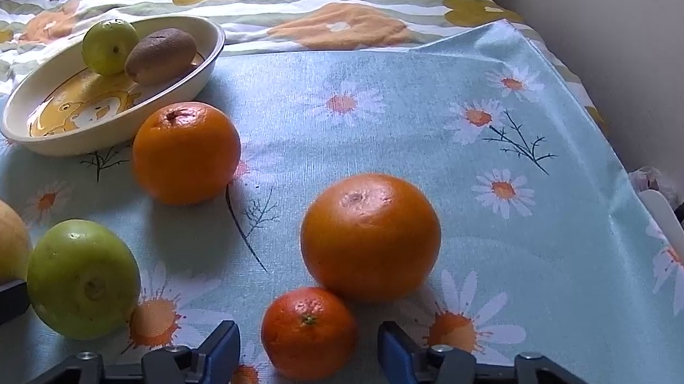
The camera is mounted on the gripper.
Q1. For the small green fruit at (110, 39) to end up at the large orange at (369, 236), does it shift right or left?
A1. right

Q2. For horizontal centring in the photo, must the kiwi travel left or right?
A2. right

Q3. Does the small tangerine measure under 1.5 cm across? Reply YES or NO.
A3. NO

Q4. To get to the large orange at (369, 236), which way along the depth axis does the small green fruit at (110, 39) move, closer to the camera or farther from it?
A4. closer

Q5. Using the small tangerine as the anchor, which vertical direction in the image is the large orange at (369, 236)? Answer up or down.
A5. up

Q6. The small green fruit at (110, 39) doesn't move. Which way, right or left, does the small tangerine need to travel in the image to reach it?
A6. left

Q7. To end up at the small tangerine, does the kiwi have to move farther from the camera or closer to it?
A7. closer

